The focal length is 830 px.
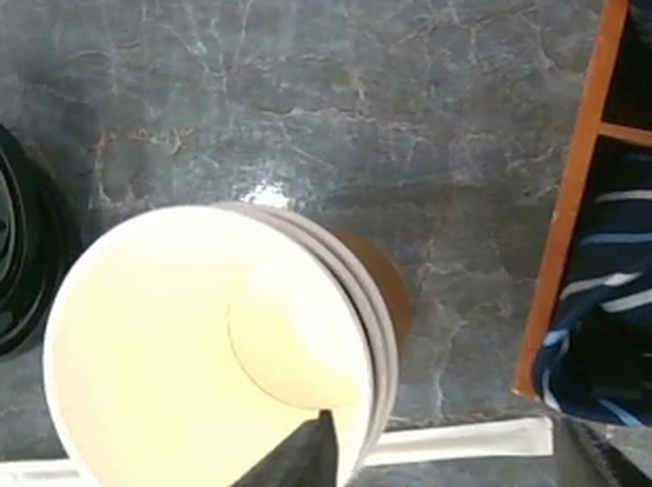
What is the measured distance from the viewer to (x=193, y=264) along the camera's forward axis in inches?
10.35

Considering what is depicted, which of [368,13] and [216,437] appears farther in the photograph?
[368,13]

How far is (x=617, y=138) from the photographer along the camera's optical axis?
246mm

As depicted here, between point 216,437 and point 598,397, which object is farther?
point 216,437

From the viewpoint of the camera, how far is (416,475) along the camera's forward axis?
0.32 metres

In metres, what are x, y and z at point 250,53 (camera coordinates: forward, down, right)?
(0.327, -0.071, -0.027)

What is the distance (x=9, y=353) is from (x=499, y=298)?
0.610ft

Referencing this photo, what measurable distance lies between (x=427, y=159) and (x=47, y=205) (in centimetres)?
14.0

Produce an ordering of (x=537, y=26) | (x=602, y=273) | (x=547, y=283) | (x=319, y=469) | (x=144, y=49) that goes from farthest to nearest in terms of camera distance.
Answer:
(x=144, y=49) > (x=537, y=26) > (x=547, y=283) > (x=602, y=273) > (x=319, y=469)

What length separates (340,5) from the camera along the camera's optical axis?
314 millimetres

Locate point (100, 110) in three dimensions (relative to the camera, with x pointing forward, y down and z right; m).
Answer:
(0.347, -0.051, -0.087)

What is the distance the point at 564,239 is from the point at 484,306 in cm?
6.5

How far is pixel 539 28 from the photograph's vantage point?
29.3 centimetres

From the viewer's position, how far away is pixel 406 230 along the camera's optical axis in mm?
314

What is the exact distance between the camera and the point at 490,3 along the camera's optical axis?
0.977 ft

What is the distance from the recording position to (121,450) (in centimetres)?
23.3

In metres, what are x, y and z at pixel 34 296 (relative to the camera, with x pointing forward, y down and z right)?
(0.327, 0.021, -0.107)

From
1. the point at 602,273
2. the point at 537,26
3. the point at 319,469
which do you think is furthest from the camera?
the point at 537,26

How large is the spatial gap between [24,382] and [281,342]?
130 millimetres

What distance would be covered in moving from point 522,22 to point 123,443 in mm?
194

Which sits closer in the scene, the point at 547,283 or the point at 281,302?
the point at 547,283

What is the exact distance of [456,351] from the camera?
1.022ft

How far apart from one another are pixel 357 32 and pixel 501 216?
0.281 ft
